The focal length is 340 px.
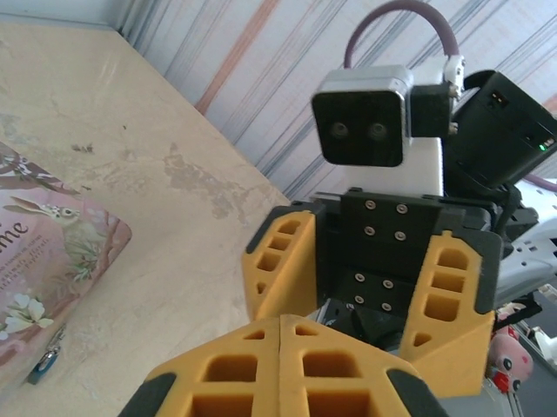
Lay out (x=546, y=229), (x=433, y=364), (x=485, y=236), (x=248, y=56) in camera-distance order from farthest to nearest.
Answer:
1. (x=248, y=56)
2. (x=546, y=229)
3. (x=485, y=236)
4. (x=433, y=364)

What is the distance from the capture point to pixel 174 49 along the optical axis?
789mm

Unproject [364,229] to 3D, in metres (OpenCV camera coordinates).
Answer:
(0.047, 0.013, 0.181)

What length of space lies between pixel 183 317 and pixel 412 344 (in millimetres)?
354

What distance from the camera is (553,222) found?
12.62 inches

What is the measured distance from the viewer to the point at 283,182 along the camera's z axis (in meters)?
0.819

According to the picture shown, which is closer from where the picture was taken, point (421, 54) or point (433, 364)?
point (433, 364)

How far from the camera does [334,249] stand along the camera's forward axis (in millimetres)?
195

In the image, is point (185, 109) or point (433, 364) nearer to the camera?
point (433, 364)

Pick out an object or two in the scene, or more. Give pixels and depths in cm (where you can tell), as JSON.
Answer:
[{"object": "padlock", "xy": [43, 365]}, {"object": "table", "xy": [149, 148], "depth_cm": 57.0}, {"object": "pink tin", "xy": [61, 252], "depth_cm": 28.3}]

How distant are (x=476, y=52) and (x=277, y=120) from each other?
40.1cm

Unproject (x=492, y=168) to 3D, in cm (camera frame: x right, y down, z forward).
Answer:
(13.3, -2.3, 20.6)

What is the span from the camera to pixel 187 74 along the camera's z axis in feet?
2.630

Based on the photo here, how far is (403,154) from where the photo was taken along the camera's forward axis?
0.509 feet

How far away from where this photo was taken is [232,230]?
0.571 meters

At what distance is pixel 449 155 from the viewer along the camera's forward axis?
0.215m

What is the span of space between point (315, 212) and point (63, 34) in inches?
26.98

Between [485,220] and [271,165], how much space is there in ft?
2.228
